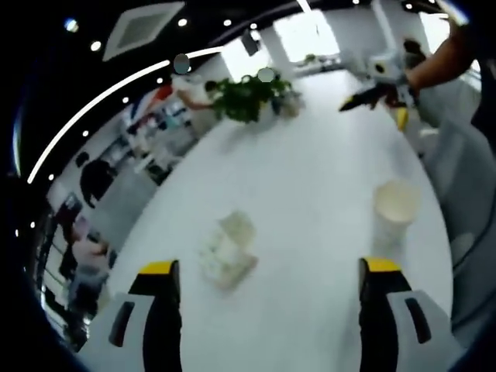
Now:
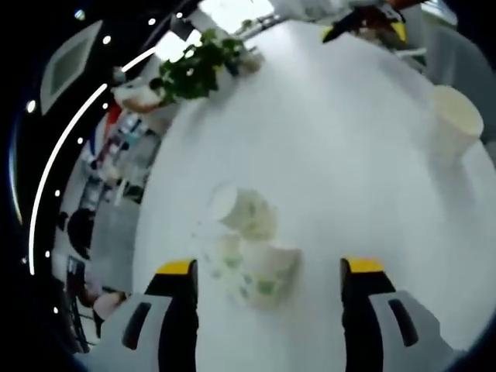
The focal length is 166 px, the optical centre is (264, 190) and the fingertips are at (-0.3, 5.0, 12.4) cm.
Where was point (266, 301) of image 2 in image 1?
[224, 276]
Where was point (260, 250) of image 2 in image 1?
[234, 248]
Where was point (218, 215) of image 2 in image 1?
[217, 217]
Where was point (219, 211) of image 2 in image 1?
[219, 215]
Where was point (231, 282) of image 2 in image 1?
[207, 260]
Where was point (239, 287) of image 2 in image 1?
[210, 263]
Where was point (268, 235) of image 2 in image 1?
[244, 244]
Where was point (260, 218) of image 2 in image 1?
[242, 231]
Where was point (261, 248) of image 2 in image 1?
[235, 247]
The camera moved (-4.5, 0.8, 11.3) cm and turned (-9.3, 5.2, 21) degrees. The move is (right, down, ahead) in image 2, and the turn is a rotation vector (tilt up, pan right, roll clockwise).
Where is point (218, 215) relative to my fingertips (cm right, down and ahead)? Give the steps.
In image 1: (217, 217)
Lens distortion: small
Corrected for the turn = (217, 217) rotated by (9.3, -5.2, -21) degrees = (210, 209)
Disparity in x = 210 − 218 = -8 px, too small to triangulate
Estimated depth ≈ 19.0 cm
Right of the camera ≈ -5.5 cm
Down from the camera ≈ 2.9 cm
Offset = (right, down, depth) − fingertips = (-5.5, 2.9, 19.0) − (-0.3, 5.0, 12.4) = (-5.2, -2.1, 6.6) cm
Between the fingers? no
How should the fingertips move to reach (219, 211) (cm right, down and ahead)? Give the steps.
In image 1: (219, 215)
Lens distortion: small
Corrected for the turn = (219, 215) rotated by (9.3, -5.2, -21) degrees = (211, 206)
Disparity in x = 211 − 219 = -8 px, too small to triangulate
Estimated depth ≈ 19.0 cm
Right of the camera = (x − centre x) × depth ÷ focal length = (219 − 264) × 19.0 ÷ 166 = -5.2 cm
Down from the camera = (y − centre y) × depth ÷ focal length = (211 − 190) × 19.0 ÷ 166 = 2.4 cm
Offset = (right, down, depth) − fingertips = (-5.2, 2.4, 19.0) − (-0.3, 5.0, 12.4) = (-4.9, -2.6, 6.6) cm
Between the fingers? no
